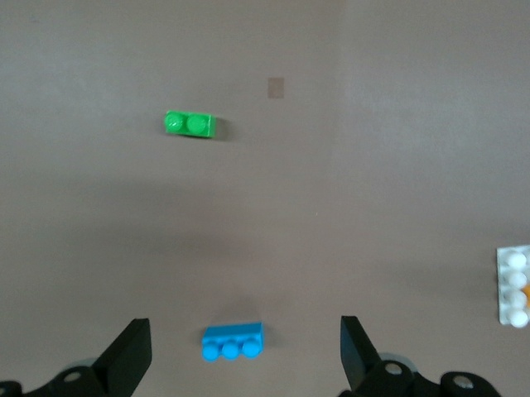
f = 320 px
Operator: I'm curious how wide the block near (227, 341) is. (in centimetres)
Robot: Looks like 5 cm.
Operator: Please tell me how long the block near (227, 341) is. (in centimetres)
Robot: It comes to about 10 cm.
